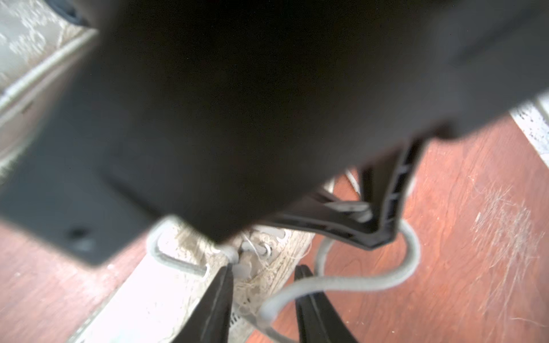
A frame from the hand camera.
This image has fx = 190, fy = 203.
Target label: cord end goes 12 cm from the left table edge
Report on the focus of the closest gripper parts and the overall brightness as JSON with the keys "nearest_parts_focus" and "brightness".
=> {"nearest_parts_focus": "blurry", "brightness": "bright"}
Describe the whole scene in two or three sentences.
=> Large black gripper parts fill much of the close-up view, with a pale grey cord looping around near them. Behind them is a cream or off-white item with more cord on it, resting on a scuffed reddish-brown surface.
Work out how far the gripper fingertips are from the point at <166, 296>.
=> 0.063 m.
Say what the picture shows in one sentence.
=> A black gripper is seen up close beside a looping pale grey cord and a cream-coloured item on a reddish-brown surface.
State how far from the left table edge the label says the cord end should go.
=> 12 cm
